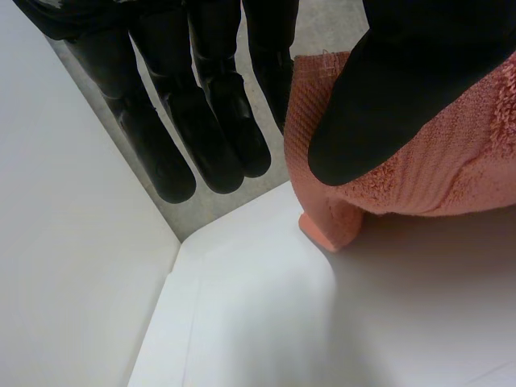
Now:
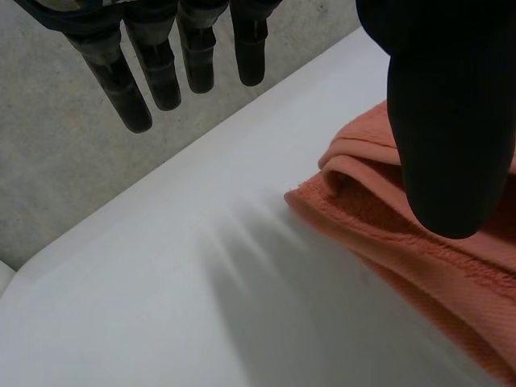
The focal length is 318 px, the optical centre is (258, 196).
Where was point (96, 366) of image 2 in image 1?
[329, 301]
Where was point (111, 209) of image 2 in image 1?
[268, 200]
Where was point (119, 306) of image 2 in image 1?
[330, 264]
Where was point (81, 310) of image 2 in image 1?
[285, 266]
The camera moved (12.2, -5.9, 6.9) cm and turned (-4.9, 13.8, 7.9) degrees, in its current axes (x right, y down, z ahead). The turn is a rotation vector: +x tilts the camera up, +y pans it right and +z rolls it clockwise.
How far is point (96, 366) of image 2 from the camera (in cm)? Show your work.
Match in image 1: (329, 301)
Lens distortion: small
Without the rotation = (329, 301) rotated by (4.9, -13.8, -7.9) degrees = (262, 264)
Shift in x = 262 - 96 = 166 px
Pixels from centre = 262 - 258 = 4 px
Depth = (focal length · move right - pixels from centre · move ahead) / shift = (318 · 12.2 - 4 · 6.9) / 166 = (3879.6 - 27.6) / 166 = 3852 / 166 = 23.2 cm
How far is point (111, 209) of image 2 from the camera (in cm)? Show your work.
Match in image 1: (268, 200)
Lens distortion: small
Without the rotation = (268, 200) rotated by (4.9, -13.8, -7.9) degrees = (189, 176)
Shift in x = 189 - 111 = 78 px
Pixels from centre = 189 - 258 = -69 px
Depth = (focal length · move right - pixels from centre · move ahead) / shift = (318 · 12.2 - (-69) · 6.9) / 78 = (3879.6 - (-476.1)) / 78 = 4355.7 / 78 = 55.8 cm
